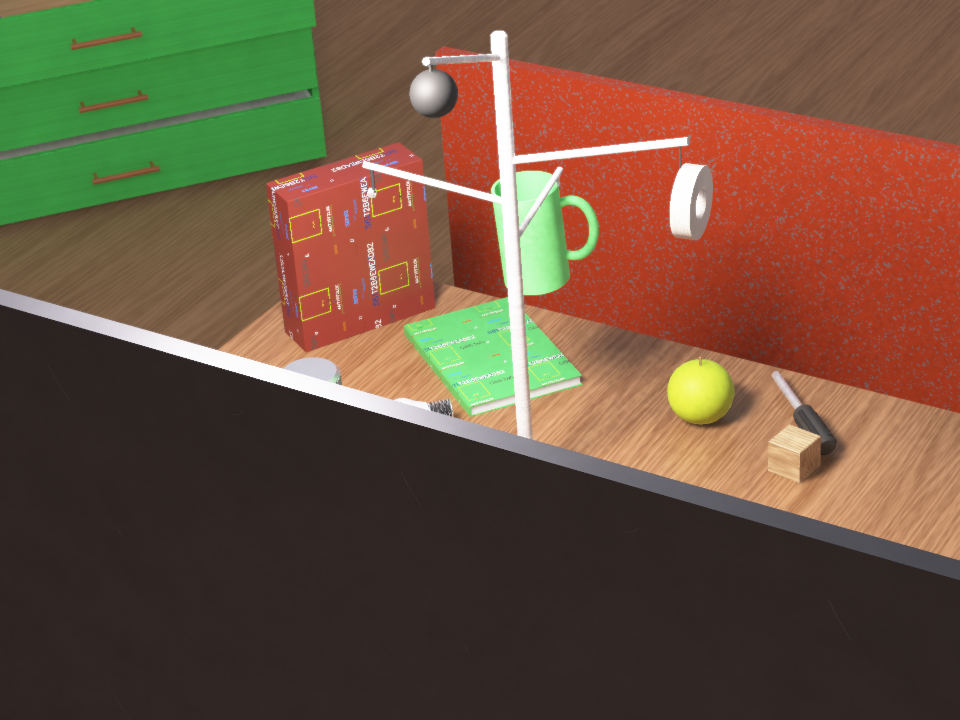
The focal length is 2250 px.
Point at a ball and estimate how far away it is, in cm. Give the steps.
Position in the image: (433, 93)
Edge pixels: (434, 69), (434, 117)
Size in pixels = 117 - 69 = 48 px
True size ≈ 4.2 cm
Distance = focal length · true size / size in pixels = 2250 · 4.2 / 48 = 196.9 cm
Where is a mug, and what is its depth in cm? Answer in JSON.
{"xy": [543, 233], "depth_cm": 231.7}
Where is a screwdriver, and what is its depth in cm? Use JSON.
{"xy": [807, 417], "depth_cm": 241.0}
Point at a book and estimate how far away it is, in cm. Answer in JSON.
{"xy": [485, 356], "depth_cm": 257.8}
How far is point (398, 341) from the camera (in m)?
2.64
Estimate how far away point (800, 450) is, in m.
2.33
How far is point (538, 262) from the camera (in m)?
2.33
